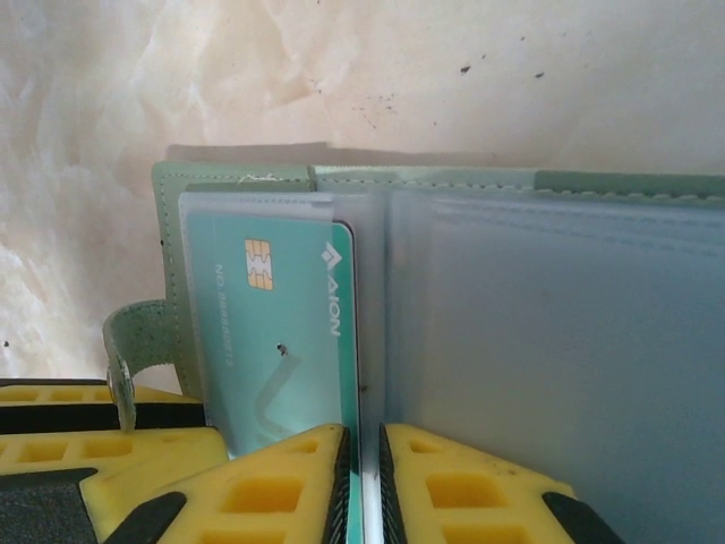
Q: I'm wondering how far the surface at (560, 332) is from the surface at (443, 70). Answer in centimetres. Return JSON.
A: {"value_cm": 4.8}
Q: Give me the depth of the surface at (540, 401). Answer in centimetres. Return JSON.
A: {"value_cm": 7.3}
Q: is the camera less than 20 centimetres away from the surface at (337, 102)
Return JSON.
A: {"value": true}
Q: how far between the surface at (540, 401) and the surface at (653, 442)
Answer in centimetres. Return JSON.
A: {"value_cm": 1.6}
